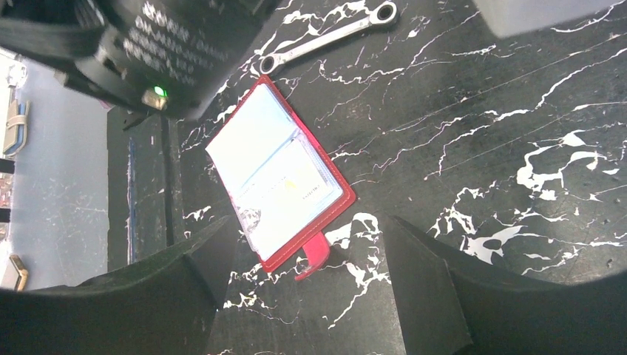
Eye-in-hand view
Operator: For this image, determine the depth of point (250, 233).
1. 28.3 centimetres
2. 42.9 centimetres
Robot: 1.
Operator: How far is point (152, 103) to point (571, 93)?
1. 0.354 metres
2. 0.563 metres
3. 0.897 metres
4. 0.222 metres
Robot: 4.
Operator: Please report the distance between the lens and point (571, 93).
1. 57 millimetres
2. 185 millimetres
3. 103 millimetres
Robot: 2.
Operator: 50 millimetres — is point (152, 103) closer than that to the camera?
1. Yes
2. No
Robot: 2.
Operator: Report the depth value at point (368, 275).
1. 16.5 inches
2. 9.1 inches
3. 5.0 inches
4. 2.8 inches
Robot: 2.
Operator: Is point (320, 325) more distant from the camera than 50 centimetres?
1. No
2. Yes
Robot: 1.
